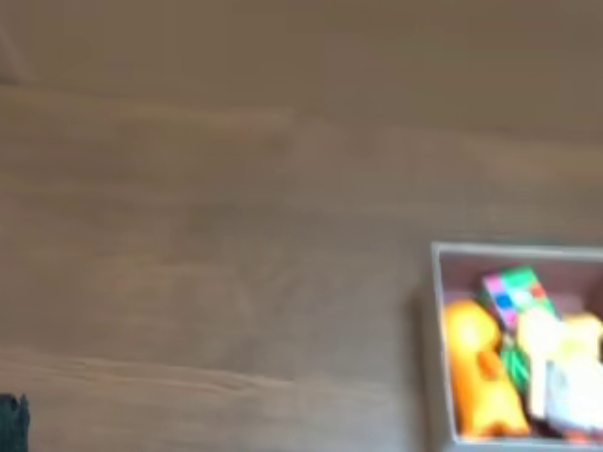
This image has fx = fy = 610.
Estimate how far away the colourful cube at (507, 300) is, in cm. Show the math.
True span ≈ 6.4 cm
Edge pixels: (485, 308), (544, 289)
Span in the image = √((544 - 485)² + (308 - 289)²) = 62 px
Distance from the camera = focal length · true span / span in the image = 610 · 6.4 / 62 = 63.0 cm
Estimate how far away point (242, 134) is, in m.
0.80
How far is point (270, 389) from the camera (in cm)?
60.2
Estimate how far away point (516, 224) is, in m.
0.74
